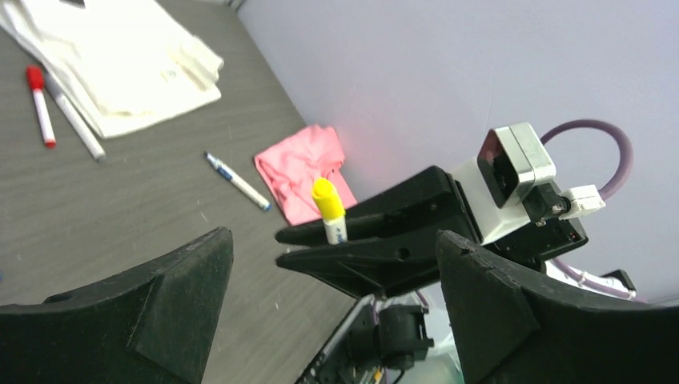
**How far to the side of the end effector does the yellow pen cap lie? Answer in a sentence.**
I need to move sideways to line up with the yellow pen cap, and the move is 0.5 centimeters to the left.

**Suppose you drive the end effector forward by 5 centimeters. Would you still come up short of the yellow pen cap? Answer yes or no.**
No.

